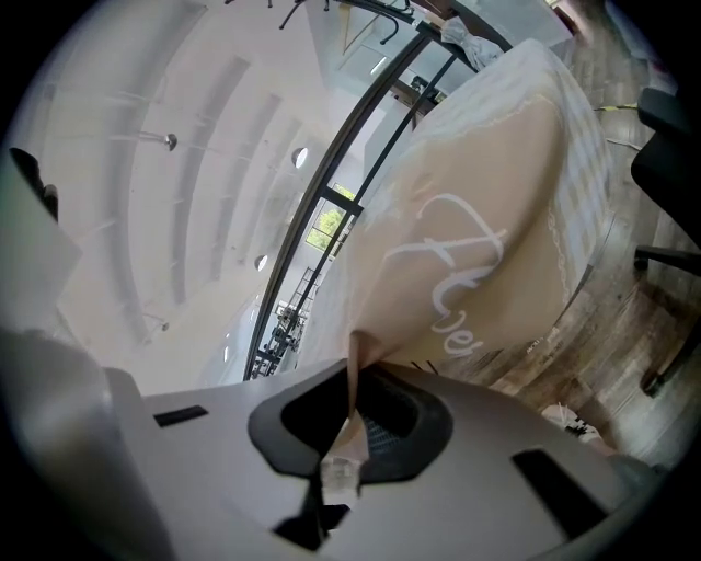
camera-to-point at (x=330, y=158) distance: 610 millimeters
